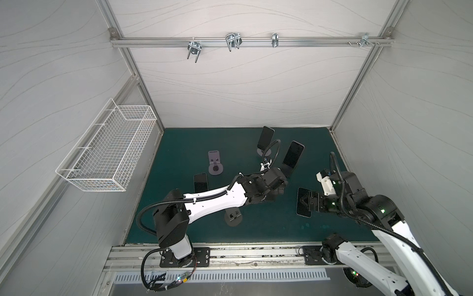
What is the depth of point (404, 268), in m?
0.428
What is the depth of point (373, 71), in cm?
91.4
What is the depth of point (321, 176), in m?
0.650
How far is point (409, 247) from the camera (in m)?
0.408
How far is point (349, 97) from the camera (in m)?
1.066
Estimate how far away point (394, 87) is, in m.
0.797
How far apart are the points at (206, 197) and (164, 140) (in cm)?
86.7
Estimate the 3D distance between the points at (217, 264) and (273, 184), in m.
0.441
